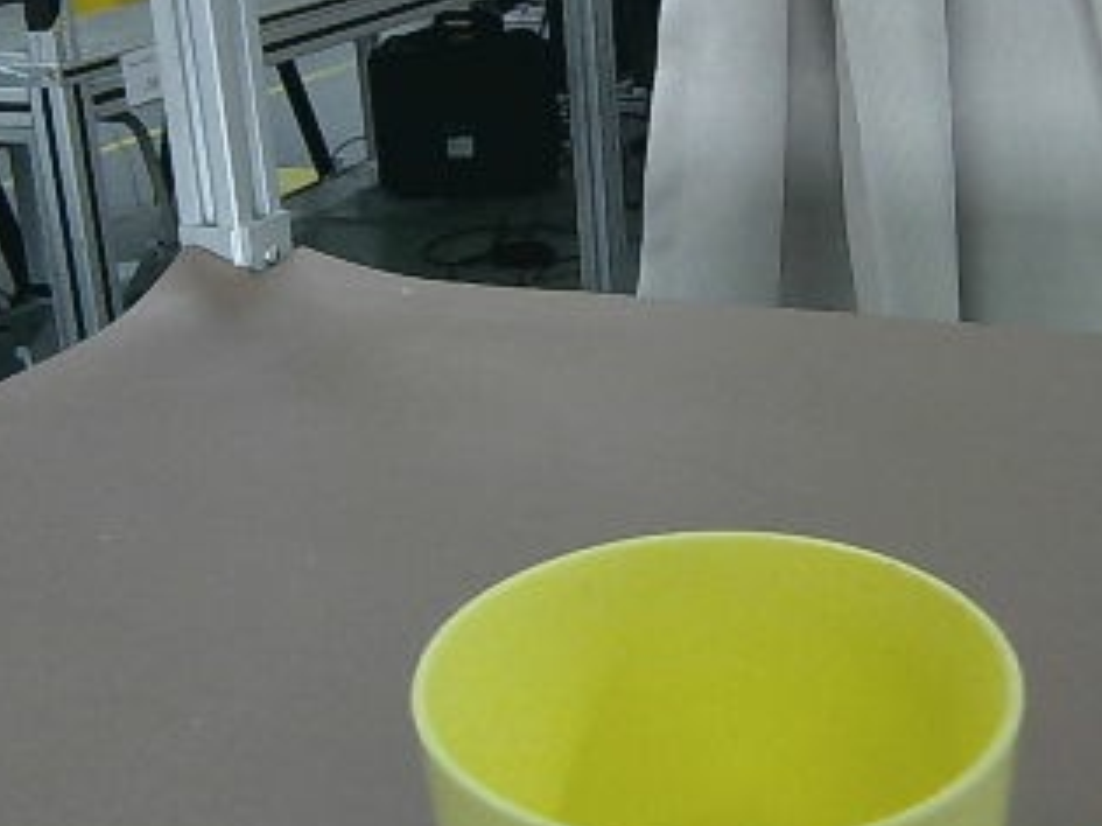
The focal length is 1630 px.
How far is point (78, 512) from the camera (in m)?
0.47
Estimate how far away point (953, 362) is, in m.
0.55
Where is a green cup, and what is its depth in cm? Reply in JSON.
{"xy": [718, 750], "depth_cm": 24.2}
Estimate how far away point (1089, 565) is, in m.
0.41
